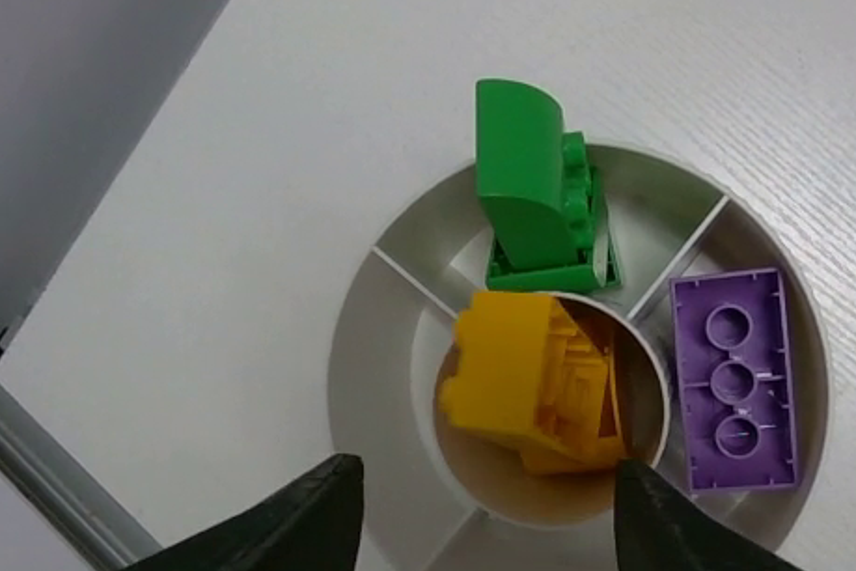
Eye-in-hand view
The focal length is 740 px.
Down or up in the picture: which way must the purple brick near (x=731, y=316) go to end up at the green lego near (x=539, y=194)?
Up
To reach the green lego near (x=539, y=194), does the purple brick near (x=731, y=316) need to go left or right, judging by the image?
Left
Does the purple brick near (x=731, y=316) measure less than 7 centimetres in width? (yes/no)
Yes
